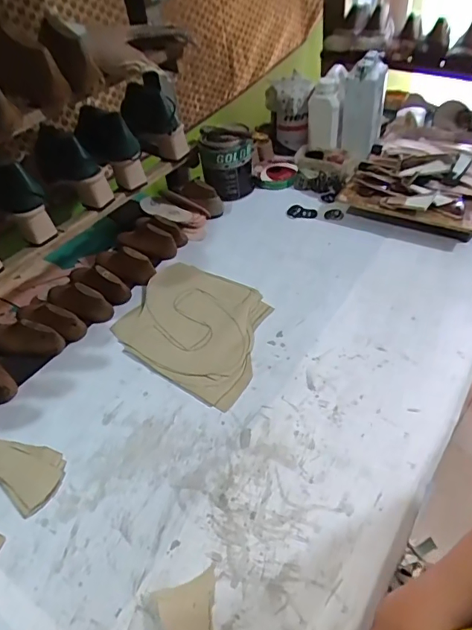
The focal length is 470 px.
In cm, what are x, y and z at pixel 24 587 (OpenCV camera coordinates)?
(-23.7, 30.5, 52.4)

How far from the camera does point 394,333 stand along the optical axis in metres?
0.715

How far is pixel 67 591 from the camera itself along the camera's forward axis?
516 millimetres

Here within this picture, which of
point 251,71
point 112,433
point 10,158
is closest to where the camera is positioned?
point 112,433

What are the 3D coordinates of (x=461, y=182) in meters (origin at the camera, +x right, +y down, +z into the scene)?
(0.425, -0.250, 0.882)

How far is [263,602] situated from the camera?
0.489 m

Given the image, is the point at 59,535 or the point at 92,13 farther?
the point at 92,13

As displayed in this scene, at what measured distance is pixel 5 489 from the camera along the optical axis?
602 millimetres

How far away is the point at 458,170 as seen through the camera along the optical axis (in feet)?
2.910

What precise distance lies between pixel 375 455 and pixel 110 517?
0.335 m

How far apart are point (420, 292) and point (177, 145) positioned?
571 mm

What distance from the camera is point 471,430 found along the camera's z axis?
1368 millimetres

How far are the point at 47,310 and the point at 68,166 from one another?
265 mm

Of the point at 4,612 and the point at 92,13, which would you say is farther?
the point at 92,13

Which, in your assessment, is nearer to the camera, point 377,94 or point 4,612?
point 4,612

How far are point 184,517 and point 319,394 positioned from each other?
244mm

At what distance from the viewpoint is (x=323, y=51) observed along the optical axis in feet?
4.517

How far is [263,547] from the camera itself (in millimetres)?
528

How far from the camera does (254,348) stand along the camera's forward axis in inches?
28.53

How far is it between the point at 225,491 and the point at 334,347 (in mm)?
272

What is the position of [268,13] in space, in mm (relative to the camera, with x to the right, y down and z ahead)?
(109, -1015, 1581)

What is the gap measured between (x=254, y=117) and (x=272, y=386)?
0.820 meters

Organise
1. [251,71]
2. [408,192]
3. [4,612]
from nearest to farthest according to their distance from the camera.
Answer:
[4,612] → [408,192] → [251,71]
